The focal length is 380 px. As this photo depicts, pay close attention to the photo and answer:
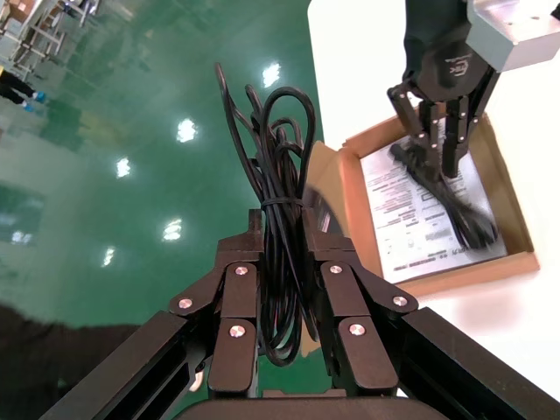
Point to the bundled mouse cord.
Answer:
[280, 166]

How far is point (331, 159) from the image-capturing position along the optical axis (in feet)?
1.95

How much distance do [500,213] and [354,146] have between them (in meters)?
0.22

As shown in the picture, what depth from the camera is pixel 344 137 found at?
2.145 feet

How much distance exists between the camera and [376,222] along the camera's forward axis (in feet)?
1.81

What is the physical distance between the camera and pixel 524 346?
1.347ft

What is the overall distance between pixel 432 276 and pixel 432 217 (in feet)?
0.27

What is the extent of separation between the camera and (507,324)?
1.401ft

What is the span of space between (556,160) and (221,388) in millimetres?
506

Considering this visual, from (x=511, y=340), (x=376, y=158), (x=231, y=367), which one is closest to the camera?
(x=231, y=367)

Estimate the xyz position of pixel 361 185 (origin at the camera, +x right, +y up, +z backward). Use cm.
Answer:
(12.1, 3.6, -57.5)

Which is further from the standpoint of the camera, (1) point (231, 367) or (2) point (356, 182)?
(2) point (356, 182)

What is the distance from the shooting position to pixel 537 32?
257mm

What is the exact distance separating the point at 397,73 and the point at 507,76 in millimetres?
164

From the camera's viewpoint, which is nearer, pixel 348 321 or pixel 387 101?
pixel 348 321

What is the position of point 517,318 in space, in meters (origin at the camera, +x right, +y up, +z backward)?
(0.258, -0.118, -0.423)

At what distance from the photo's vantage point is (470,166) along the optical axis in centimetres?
50.6

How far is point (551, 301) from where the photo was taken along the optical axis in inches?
16.16
